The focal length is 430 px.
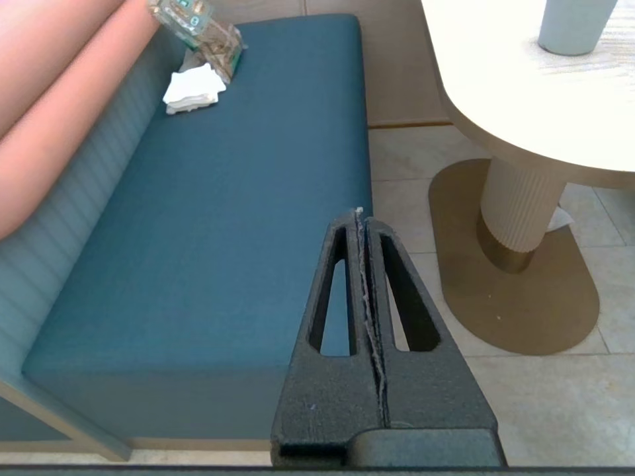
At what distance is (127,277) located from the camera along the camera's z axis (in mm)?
678

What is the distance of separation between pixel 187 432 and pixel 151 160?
53.7cm

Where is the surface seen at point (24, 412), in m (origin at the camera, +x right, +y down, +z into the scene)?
(-0.483, 0.288, 0.702)

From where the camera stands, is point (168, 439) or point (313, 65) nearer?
point (168, 439)

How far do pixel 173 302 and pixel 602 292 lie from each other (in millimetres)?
1072

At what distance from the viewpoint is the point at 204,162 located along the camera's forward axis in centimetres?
86.9

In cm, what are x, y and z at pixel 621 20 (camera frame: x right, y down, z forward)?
(37.3, -26.7, 53.0)

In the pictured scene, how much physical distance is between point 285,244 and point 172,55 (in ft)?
2.396

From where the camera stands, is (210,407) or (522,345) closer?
(210,407)

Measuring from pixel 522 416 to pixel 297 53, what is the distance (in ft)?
3.409

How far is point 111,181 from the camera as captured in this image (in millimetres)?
847

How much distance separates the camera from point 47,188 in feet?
2.074

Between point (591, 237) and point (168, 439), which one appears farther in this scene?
point (591, 237)

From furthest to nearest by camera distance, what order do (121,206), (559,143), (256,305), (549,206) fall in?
(549,206) > (121,206) > (256,305) > (559,143)

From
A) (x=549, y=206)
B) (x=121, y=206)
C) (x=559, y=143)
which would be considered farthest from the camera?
(x=549, y=206)

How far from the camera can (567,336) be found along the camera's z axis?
3.386 feet

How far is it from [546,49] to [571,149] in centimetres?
19.0

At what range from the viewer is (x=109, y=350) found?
0.585m

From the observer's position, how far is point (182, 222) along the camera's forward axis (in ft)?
2.481

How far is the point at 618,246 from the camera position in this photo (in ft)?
3.967

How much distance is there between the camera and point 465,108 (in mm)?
424

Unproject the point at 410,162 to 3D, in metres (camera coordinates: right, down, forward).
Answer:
(0.323, -0.263, 1.507)

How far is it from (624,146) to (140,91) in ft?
3.062
